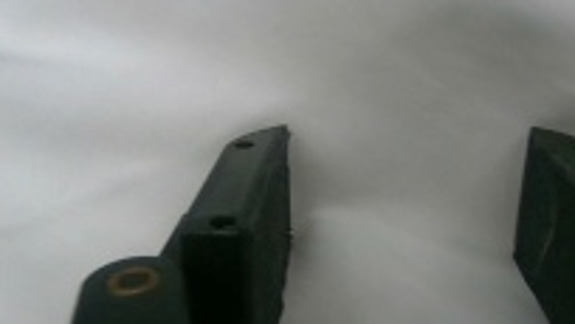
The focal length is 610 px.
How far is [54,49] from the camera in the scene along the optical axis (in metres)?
0.157

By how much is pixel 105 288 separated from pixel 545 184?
6.5 centimetres

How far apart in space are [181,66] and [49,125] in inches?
1.33

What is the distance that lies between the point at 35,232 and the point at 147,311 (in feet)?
0.273

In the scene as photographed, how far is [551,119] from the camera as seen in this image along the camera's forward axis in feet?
0.407

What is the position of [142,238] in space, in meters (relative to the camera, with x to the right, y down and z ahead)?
(-0.030, 0.016, 0.134)

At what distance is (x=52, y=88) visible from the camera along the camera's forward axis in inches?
6.00

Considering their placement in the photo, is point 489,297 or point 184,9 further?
point 184,9

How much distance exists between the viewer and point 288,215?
0.121m

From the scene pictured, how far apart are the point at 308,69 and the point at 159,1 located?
41 millimetres

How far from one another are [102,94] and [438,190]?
82mm

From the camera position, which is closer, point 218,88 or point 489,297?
point 489,297

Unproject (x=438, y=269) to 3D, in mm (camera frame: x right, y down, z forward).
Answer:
(28, 20, 113)

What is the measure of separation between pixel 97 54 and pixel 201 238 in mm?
94

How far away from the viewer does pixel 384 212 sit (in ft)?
0.411

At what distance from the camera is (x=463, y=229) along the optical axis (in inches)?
4.69

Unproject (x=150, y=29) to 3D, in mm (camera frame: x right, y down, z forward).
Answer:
(-33, -32, 152)

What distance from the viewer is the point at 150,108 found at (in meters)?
0.146

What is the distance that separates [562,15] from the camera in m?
0.128

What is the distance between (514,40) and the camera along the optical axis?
13.1 centimetres
